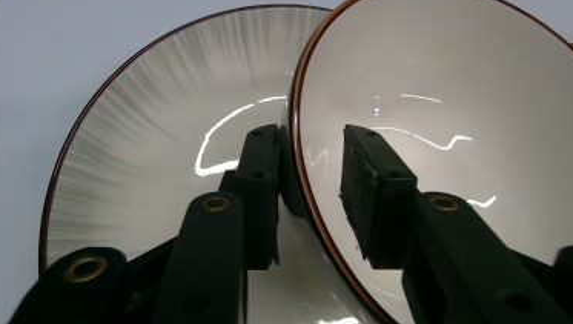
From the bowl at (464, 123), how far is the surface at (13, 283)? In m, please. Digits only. 0.187
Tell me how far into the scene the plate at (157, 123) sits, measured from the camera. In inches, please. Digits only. 5.4
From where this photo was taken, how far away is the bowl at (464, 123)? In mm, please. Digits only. 145
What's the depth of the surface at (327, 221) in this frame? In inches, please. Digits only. 5.6
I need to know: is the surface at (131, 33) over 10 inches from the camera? no
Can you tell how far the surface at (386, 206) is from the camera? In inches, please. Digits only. 3.0
